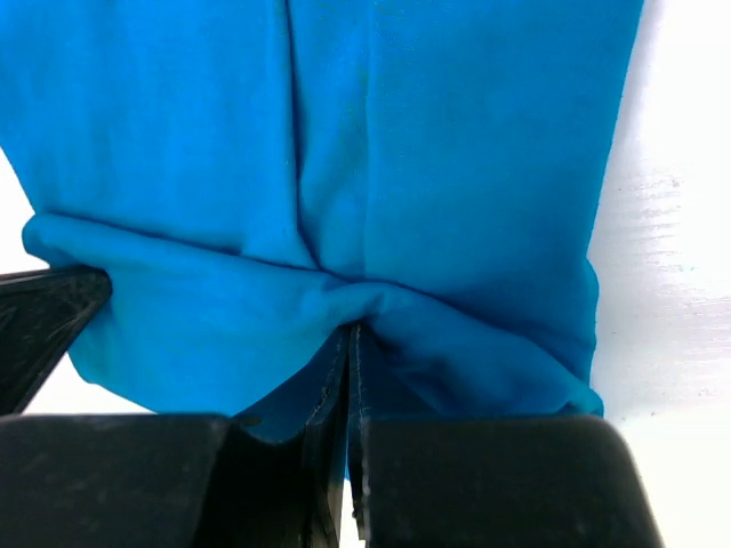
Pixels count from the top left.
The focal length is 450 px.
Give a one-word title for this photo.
Fabric
Distance of the spot seen at x=378, y=147 from the lens (inches)? Reply in plain English.
Close to 5 in.
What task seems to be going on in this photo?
Folding or handling cloth
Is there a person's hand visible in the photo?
No, none is visible.
